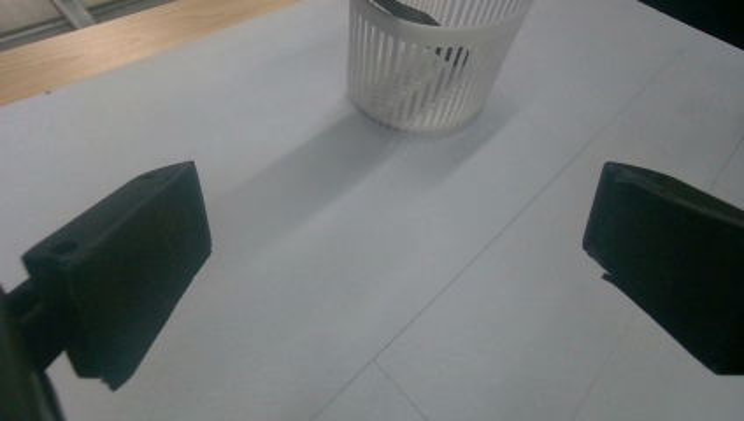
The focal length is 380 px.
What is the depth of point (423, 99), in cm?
26.6
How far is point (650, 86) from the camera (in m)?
0.375
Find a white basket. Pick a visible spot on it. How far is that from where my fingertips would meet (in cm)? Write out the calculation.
Where the fingertips would meet: at (388, 194), depth ≈ 10.8 cm
White basket: at (425, 67), depth ≈ 24.2 cm
Forward = object depth − fingertip depth = 24.2 − 10.8 = 13.4 cm
Right of the fingertips ≈ 2.9 cm
Down from the fingertips ≈ -8.6 cm
Distance = √(forward² + right² + down²) = √(13.4² + 2.9² + (-8.6)²) = 16.2 cm
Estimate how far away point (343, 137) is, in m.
0.289
